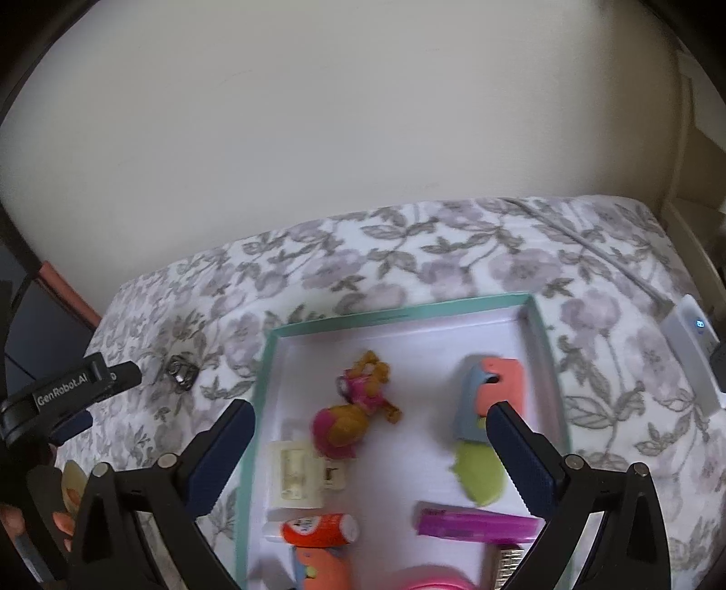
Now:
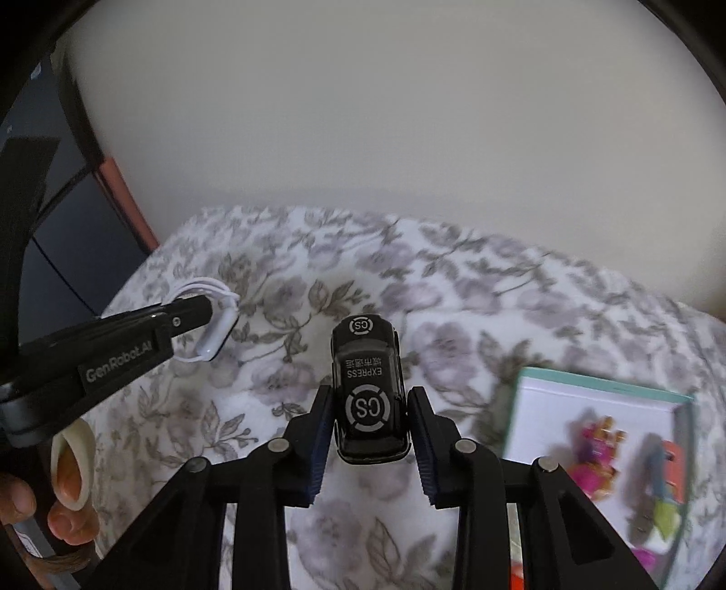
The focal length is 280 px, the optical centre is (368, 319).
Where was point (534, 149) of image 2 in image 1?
[292, 138]
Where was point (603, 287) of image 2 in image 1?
[403, 224]
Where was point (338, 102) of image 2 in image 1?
[163, 173]
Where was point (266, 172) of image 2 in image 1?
[148, 242]
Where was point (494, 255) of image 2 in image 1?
[292, 243]
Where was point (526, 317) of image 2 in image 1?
[306, 285]
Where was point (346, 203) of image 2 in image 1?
[203, 245]
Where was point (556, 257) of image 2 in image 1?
[351, 218]
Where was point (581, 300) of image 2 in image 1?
[369, 247]
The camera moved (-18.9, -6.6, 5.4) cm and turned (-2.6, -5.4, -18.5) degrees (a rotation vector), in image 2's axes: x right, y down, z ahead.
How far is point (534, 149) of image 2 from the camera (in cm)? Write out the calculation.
Match in image 1: (292, 138)
Lens distortion: too large to triangulate
Estimated depth ≈ 24.6 cm
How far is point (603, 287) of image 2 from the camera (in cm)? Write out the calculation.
Match in image 1: (403, 224)
Lens distortion: too large to triangulate
Estimated depth ≈ 25.8 cm
